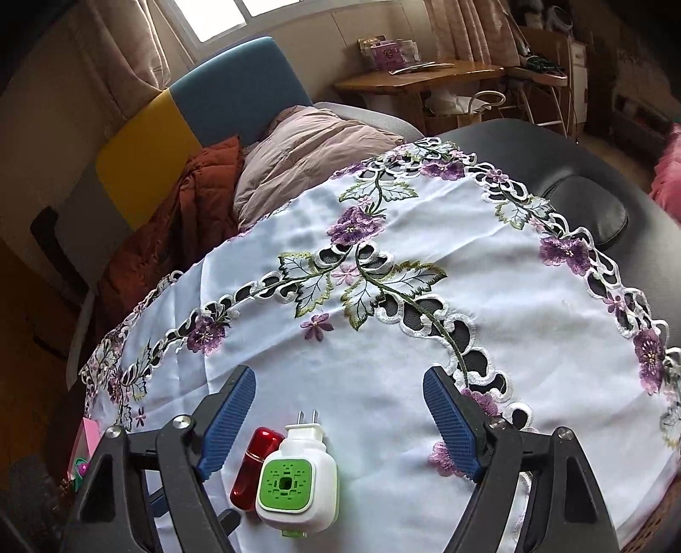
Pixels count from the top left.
further back: the point at (481, 290) or the point at (462, 416) ... point at (481, 290)
the point at (375, 77)/the point at (387, 309) farther from lens ... point at (375, 77)
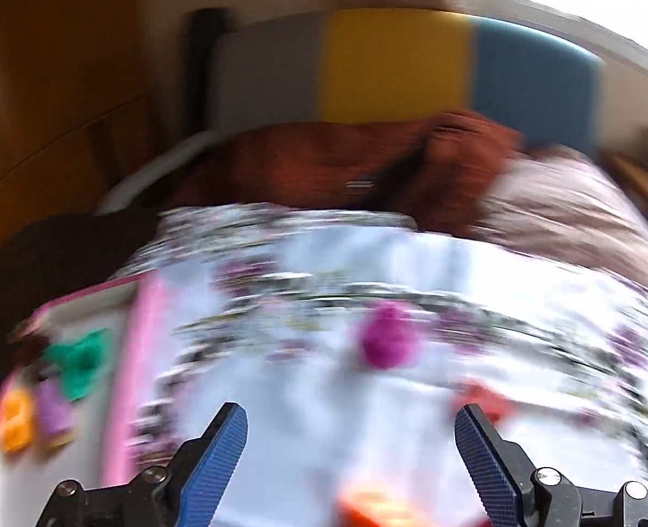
further back: the point at (178, 157) or the point at (630, 278) ... point at (178, 157)
the point at (375, 287)/the point at (158, 501) farther from lens ... point at (375, 287)
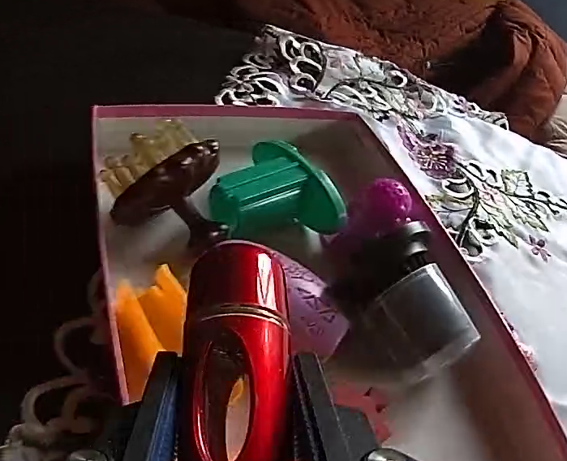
further back: the point at (282, 222) or the point at (566, 58) ... point at (566, 58)
the point at (243, 56)/the point at (415, 311) farther from lens ... point at (243, 56)
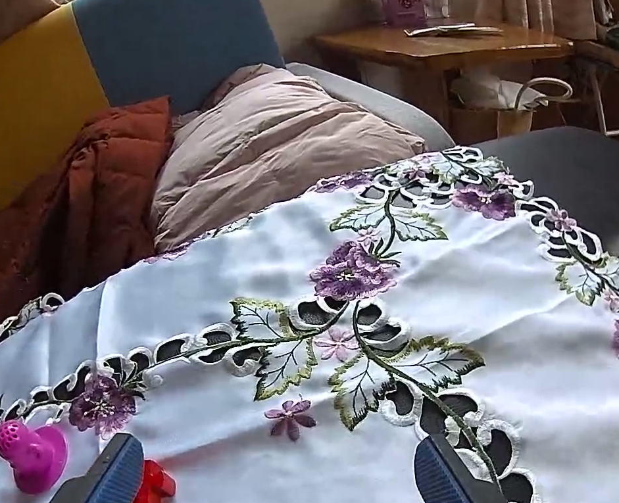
further back: the point at (79, 116) or the point at (493, 239) ... point at (79, 116)
the point at (31, 164)/the point at (166, 315) farther from lens ... point at (31, 164)
